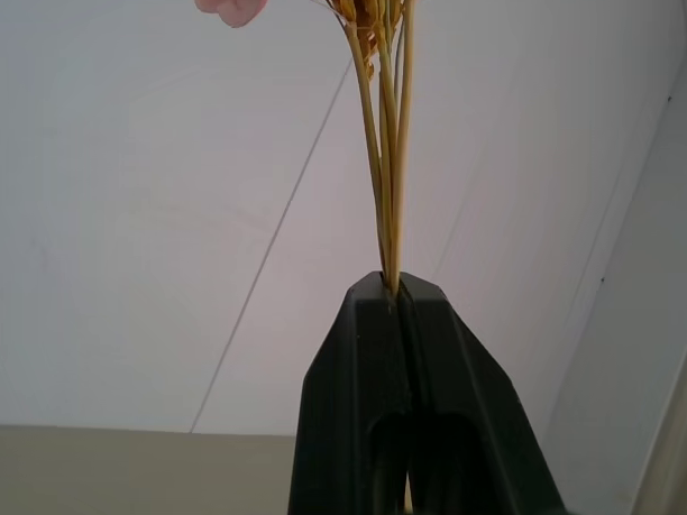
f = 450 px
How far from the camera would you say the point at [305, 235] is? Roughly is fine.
66 centimetres
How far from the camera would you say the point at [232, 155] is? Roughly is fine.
55 centimetres
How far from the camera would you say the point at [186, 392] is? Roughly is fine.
60 centimetres
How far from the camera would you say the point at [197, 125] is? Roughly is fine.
51 centimetres
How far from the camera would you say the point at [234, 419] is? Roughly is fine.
66 centimetres
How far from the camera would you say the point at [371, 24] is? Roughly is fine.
10 centimetres
